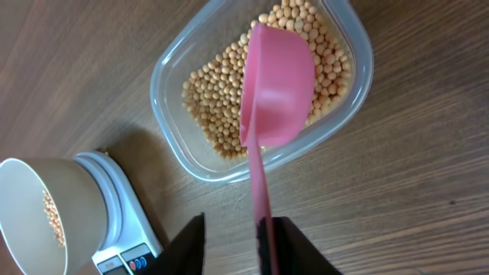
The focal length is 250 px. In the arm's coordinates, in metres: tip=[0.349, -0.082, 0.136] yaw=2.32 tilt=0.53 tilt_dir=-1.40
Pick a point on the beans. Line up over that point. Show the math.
Beans: at (214, 99)
Spot straight below the gripper: (313, 153)
Offset right in the image ≈ -0.085 m
Offset up in the image ≈ 0.048 m
Image right, in the arm's axes = (cos(yaw), sin(yaw)) = (cos(2.32), sin(2.32)) = (-0.681, 0.732)
Image up, in the arm's axes = (-sin(yaw), cos(yaw)) = (-0.732, -0.681)
Move = offset right * image right + offset up * image up = -0.085 * (-0.681, 0.732) + 0.048 * (-0.732, -0.681) = (0.023, -0.095) m
New position = tip + move = (0.349, -0.082) + (0.023, -0.095) = (0.372, -0.177) m
Length of the move = sqrt(0.023^2 + (-0.095)^2) = 0.098 m
Lined up before the move (within 0.02 m)? 0.098 >= 0.02, so no
